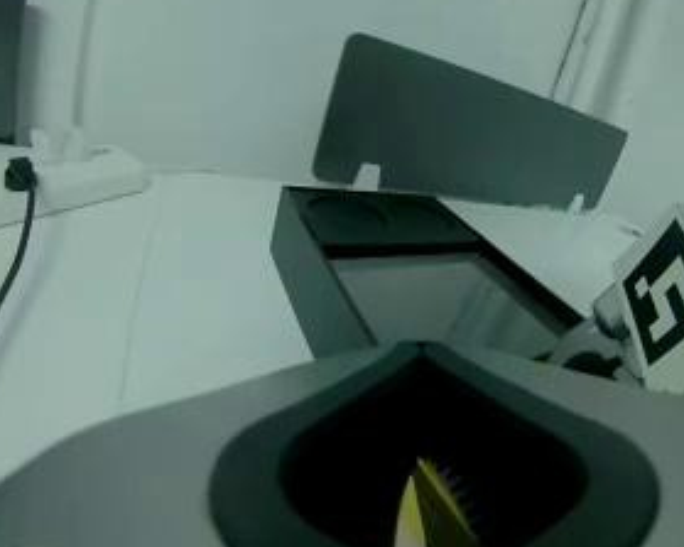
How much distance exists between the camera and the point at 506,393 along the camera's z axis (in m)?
0.075

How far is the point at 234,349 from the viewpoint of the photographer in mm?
298

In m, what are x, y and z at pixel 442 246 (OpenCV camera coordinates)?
(0.101, -0.025, 0.367)

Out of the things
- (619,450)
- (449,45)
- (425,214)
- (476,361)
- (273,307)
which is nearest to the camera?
(619,450)

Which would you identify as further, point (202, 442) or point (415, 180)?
point (415, 180)

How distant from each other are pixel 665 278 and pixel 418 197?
0.329 meters

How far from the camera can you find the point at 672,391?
0.123m

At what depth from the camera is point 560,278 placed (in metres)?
0.513

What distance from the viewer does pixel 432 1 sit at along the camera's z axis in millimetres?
530

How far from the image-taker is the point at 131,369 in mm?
259

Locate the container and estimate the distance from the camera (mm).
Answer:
(368, 271), 318 mm

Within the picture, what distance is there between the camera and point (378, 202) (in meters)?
0.404

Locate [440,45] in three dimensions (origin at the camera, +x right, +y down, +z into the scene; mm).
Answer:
(177, -426, 587)

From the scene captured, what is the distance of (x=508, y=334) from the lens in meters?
0.281

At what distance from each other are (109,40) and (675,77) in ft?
4.243

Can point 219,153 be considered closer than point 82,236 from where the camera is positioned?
No

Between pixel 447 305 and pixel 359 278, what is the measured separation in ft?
0.247

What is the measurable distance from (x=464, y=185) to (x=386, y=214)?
35.5 centimetres
